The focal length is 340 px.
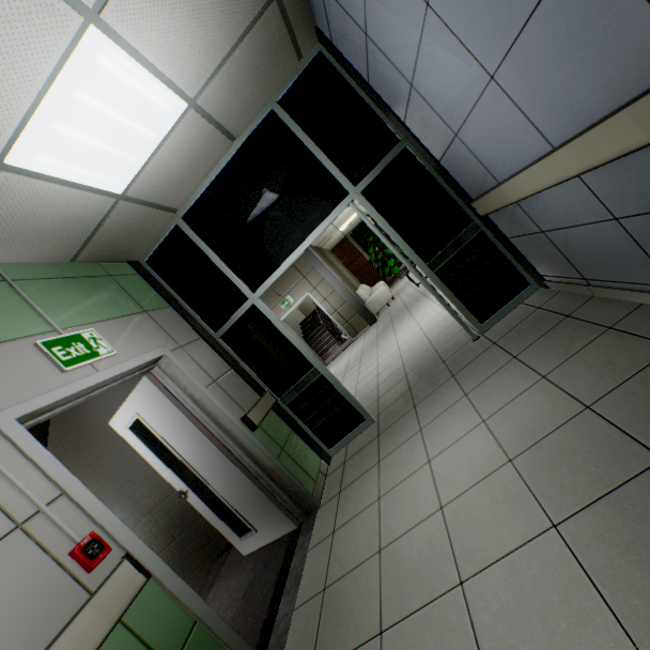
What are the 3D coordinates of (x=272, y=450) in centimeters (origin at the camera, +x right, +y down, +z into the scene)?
(-53, 127, 344)

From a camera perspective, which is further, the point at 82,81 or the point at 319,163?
the point at 319,163

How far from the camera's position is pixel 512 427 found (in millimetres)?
2132

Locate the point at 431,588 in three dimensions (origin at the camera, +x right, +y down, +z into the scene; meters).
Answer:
(0.53, 1.30, 1.65)

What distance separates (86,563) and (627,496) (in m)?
2.43

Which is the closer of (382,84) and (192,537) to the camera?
(382,84)

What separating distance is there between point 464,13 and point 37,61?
2.13m

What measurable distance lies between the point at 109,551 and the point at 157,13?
9.89 ft

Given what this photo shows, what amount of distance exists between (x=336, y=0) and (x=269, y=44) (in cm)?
69

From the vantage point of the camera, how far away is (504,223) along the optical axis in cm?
307

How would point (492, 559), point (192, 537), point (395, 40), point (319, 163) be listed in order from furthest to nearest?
point (192, 537) > point (319, 163) > point (395, 40) > point (492, 559)

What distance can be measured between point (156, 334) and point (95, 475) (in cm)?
271

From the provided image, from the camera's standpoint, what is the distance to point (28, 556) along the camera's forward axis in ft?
5.10

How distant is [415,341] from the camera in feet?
17.9

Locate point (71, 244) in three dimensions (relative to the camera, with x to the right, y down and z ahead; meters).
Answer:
(-2.20, -0.70, 3.02)

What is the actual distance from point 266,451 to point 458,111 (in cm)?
319

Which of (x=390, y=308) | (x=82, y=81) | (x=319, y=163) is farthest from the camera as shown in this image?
(x=390, y=308)

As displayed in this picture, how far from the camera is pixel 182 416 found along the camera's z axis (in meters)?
3.27

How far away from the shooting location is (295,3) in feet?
9.18

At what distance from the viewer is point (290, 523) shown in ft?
10.9

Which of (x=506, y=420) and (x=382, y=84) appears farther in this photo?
(x=382, y=84)

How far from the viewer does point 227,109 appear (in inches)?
125

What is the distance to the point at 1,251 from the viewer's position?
2548 millimetres
